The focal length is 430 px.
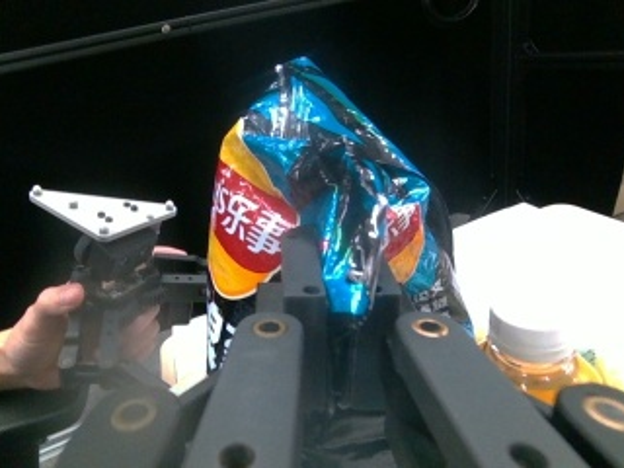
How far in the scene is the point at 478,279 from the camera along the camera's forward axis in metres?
0.47

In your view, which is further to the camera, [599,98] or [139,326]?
[599,98]

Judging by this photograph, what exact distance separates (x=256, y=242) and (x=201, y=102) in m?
1.16

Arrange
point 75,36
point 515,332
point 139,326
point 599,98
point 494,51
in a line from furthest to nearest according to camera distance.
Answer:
1. point 494,51
2. point 599,98
3. point 75,36
4. point 139,326
5. point 515,332

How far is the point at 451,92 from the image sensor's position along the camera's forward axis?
152.1 centimetres

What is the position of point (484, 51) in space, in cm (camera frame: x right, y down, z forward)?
(58.4, -62.0, 147.0)

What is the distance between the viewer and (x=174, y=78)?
1.14m

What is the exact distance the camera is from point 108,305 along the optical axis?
278mm

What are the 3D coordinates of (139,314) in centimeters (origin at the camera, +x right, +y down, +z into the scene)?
(-12.4, 5.8, 29.8)

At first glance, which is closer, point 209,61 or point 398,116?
point 209,61

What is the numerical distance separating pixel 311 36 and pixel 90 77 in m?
0.63

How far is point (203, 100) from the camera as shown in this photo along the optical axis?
46.75 inches

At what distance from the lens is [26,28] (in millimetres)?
985

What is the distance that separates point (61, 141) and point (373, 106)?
3.095ft

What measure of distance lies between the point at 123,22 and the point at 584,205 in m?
1.43

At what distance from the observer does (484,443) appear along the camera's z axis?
0.163 feet

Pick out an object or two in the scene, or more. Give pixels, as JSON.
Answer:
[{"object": "chip bag", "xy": [312, 164]}]

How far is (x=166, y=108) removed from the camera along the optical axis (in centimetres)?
115.6
